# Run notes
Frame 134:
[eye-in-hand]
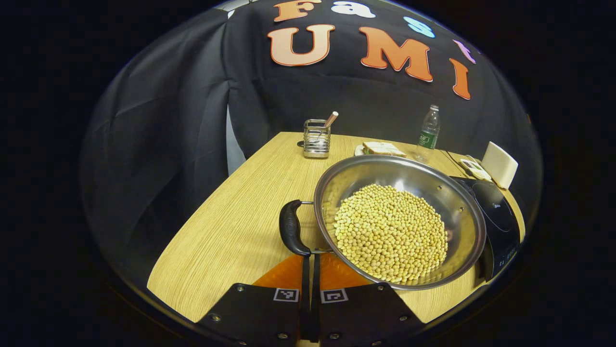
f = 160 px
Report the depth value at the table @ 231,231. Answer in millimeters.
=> 219 mm
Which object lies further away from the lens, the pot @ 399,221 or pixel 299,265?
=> the pot @ 399,221
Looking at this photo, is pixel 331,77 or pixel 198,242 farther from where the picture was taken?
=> pixel 331,77
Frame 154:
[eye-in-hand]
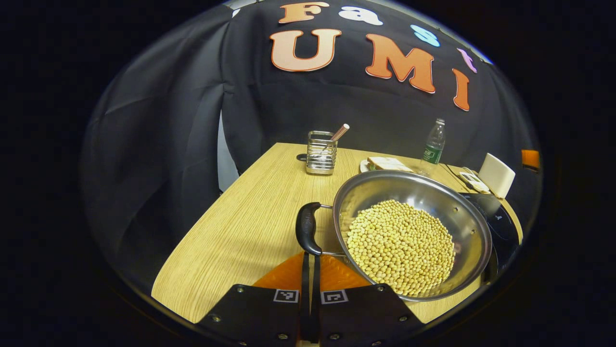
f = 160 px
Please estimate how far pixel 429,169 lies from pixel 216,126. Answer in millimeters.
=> 882 mm
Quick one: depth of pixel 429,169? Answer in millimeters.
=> 410 mm
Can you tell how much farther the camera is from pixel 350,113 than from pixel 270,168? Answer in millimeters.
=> 178 mm
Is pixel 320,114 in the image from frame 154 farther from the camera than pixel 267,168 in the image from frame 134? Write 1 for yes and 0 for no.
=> 1
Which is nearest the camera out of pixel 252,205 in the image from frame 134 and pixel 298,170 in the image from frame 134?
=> pixel 252,205 in the image from frame 134
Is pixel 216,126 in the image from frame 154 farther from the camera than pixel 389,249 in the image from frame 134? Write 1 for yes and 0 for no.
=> 1
